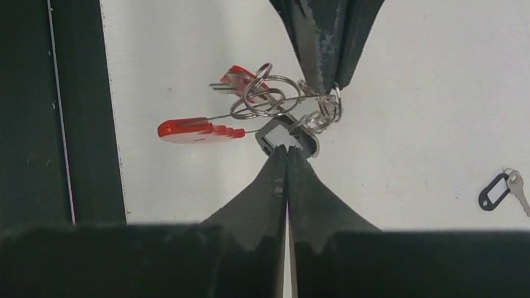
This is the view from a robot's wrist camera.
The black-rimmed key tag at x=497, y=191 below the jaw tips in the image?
Yes.
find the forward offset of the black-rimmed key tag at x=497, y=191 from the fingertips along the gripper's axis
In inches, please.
Approx. 4.4 in.
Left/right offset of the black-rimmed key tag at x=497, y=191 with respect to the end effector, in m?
0.213 m right to line up with the black-rimmed key tag at x=497, y=191.
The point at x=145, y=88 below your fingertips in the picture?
No.
